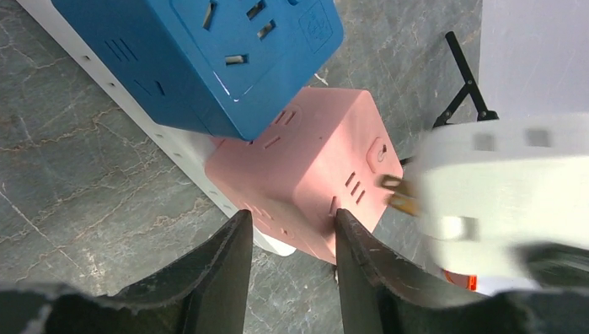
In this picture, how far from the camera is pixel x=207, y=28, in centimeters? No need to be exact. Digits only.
9
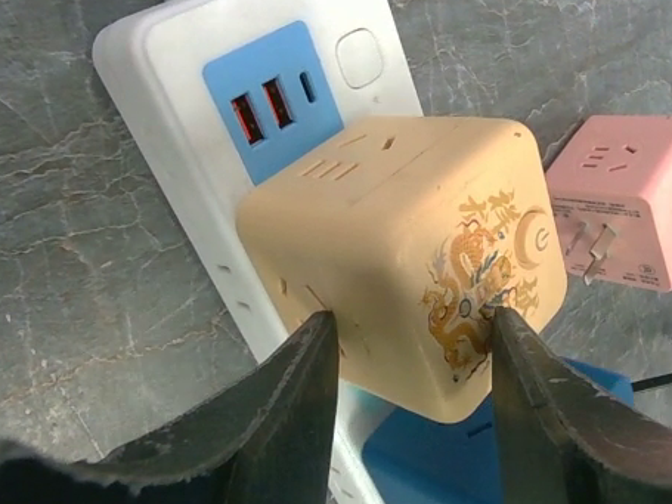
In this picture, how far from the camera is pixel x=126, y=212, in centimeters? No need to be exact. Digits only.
18
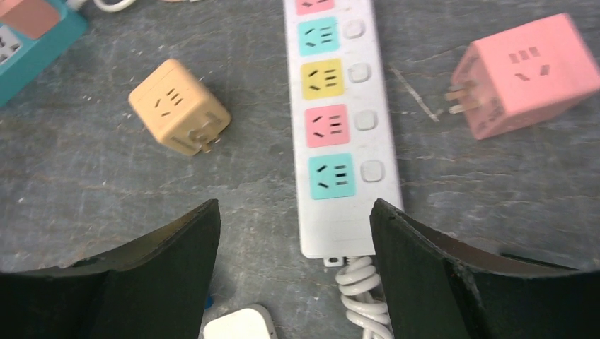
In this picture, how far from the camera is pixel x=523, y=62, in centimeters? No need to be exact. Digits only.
20
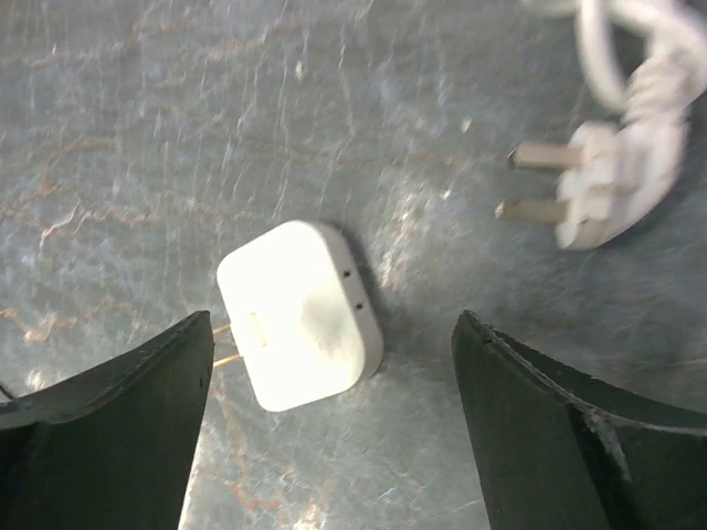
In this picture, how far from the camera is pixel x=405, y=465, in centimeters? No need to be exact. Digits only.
18
